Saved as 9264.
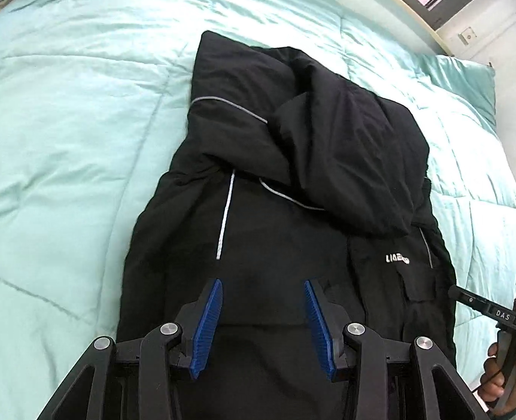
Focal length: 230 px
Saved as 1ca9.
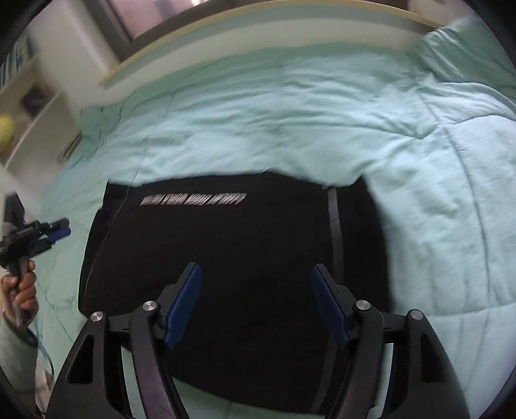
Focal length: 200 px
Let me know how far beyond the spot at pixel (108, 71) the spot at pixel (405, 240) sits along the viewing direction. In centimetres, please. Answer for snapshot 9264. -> 7.4 cm
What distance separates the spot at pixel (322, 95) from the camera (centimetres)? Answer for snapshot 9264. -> 25.7 cm
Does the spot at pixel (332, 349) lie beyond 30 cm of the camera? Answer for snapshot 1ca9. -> no
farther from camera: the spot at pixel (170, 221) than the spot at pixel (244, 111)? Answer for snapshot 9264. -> no
